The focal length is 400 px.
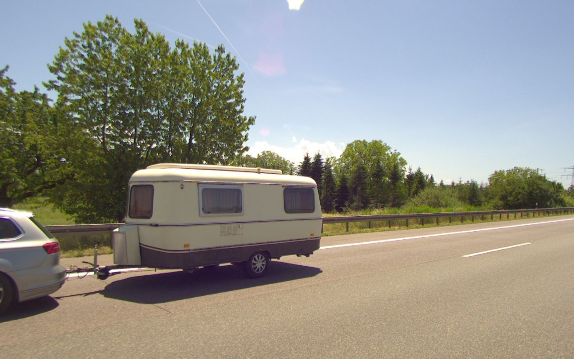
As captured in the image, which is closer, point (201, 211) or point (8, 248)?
point (8, 248)

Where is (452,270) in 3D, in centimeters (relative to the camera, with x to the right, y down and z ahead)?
(352, 188, 881)

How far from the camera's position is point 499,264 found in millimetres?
9731

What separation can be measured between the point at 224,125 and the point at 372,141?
4949 cm

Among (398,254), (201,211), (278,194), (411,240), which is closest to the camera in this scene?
(201,211)

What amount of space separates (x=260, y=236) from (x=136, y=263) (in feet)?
7.76

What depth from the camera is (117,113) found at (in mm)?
15446

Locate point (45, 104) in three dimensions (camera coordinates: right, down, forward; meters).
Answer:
(-10.62, -3.18, 17.11)

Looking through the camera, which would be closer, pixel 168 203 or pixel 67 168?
pixel 168 203

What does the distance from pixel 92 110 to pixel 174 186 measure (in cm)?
918

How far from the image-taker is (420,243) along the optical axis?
14653 mm

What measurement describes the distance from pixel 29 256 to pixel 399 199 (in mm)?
53086

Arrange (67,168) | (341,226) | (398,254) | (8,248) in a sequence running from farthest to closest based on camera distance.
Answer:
(341,226) → (67,168) → (398,254) → (8,248)

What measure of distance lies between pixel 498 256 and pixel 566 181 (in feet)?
220

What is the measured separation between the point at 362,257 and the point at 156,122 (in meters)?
11.7

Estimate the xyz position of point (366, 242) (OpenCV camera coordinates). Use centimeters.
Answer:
(296, 228, 1529)

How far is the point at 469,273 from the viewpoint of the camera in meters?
8.59

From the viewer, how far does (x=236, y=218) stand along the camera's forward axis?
7418mm

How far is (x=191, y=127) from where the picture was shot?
18065mm

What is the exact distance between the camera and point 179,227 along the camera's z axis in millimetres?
6995

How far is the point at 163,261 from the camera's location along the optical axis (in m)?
7.04

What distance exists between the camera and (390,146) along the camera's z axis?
70.7 m

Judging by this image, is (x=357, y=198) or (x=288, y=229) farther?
(x=357, y=198)
